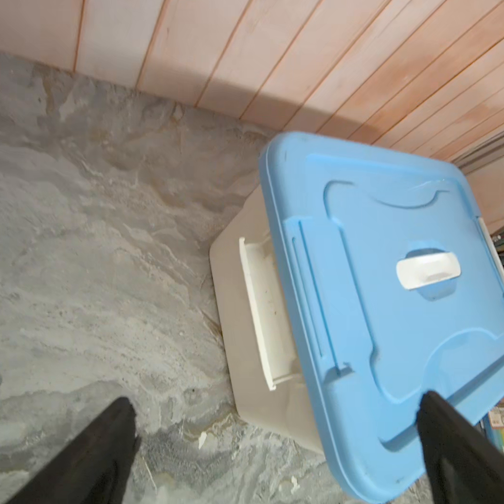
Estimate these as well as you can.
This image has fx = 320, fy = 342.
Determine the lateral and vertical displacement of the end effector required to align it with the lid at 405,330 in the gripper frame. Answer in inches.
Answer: 4.1 inches to the right / 3.6 inches down.
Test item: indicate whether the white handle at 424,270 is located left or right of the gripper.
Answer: Right.
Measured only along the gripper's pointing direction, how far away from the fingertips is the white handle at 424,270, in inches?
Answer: 7.3 inches.
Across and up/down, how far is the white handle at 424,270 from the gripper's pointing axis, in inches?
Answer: 5.5 inches to the right / 3.1 inches down.
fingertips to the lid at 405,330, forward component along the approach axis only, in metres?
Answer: 0.130 metres.
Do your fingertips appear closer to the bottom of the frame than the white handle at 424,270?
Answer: Yes.
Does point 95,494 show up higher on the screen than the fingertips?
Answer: No.
